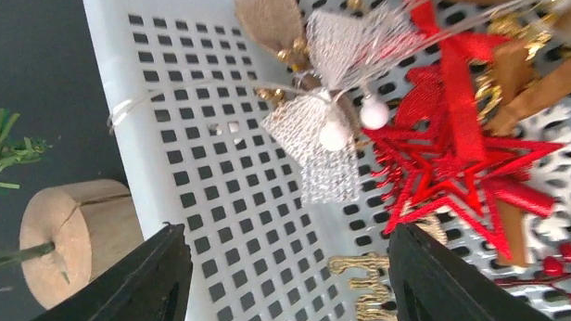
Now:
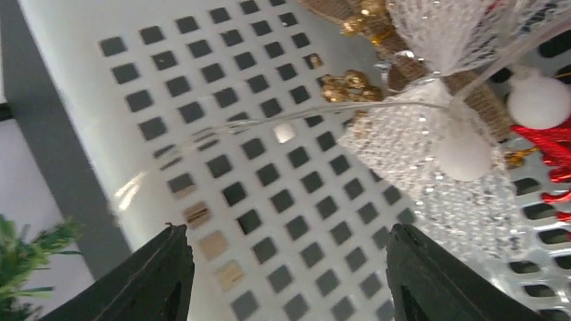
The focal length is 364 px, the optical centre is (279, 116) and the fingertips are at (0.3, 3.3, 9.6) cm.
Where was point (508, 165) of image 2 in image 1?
[356, 149]
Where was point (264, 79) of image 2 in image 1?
[222, 74]
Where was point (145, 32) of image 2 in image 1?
[156, 20]
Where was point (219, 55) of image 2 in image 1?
[198, 50]
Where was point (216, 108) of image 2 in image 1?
[191, 79]
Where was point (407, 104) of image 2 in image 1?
[307, 101]
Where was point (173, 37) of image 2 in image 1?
[172, 30]
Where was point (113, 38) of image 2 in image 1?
[138, 16]
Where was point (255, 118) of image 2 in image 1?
[213, 95]
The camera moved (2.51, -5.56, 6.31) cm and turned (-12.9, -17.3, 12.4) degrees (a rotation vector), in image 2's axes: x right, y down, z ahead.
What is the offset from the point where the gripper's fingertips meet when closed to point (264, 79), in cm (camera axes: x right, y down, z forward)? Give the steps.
In image 1: (222, 74)
Lens distortion: small
Corrected for the turn = (222, 74) rotated by (12.9, 17.3, -12.4) degrees = (315, -10)
Shift in y = -10 − 79 = -89 px
Pixels from centre = -10 − 116 = -126 px
Depth = (focal length × move down − pixels from centre × move ahead) ÷ shift = (364 × (-5.56) − (-126) × 6.31) ÷ (-89) = (-2023.84 − (-795.06)) ÷ (-89) = -1228.78 ÷ (-89) = 13.8 cm
Right of the camera = (x − centre x) × depth ÷ focal length = (264 − 279) × 13.8 ÷ 364 = -0.6 cm
Down from the camera = (y − centre y) × depth ÷ focal length = (79 − 116) × 13.8 ÷ 364 = -1.4 cm
Offset = (right, down, depth) − fingertips = (-0.6, -1.4, 13.8) − (0.3, 3.3, 9.6) = (-0.9, -4.7, 4.2) cm
If I closed now, would that point be between the fingertips? no
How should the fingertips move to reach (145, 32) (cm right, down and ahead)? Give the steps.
In image 1: (156, 20)
Lens distortion: small
Corrected for the turn = (156, 20) rotated by (12.9, 17.3, -12.4) degrees = (238, -47)
Shift in x = 238 − 145 = 93 px
Pixels from centre = 238 − 279 = -41 px
Depth = (focal length × move right − pixels from centre × move ahead) ÷ shift = (364 × 2.51 − (-41) × 6.31) ÷ 93 = (913.64 − (-258.71)) ÷ 93 = 1172.35 ÷ 93 = 12.6 cm
Right of the camera = (x − centre x) × depth ÷ focal length = (145 − 279) × 12.6 ÷ 364 = -4.6 cm
Down from the camera = (y − centre y) × depth ÷ focal length = (32 − 116) × 12.6 ÷ 364 = -2.9 cm
Offset = (right, down, depth) − fingertips = (-4.6, -2.9, 12.6) − (0.3, 3.3, 9.6) = (-4.9, -6.2, 3.0) cm
If I closed now, would that point be between the fingertips? no
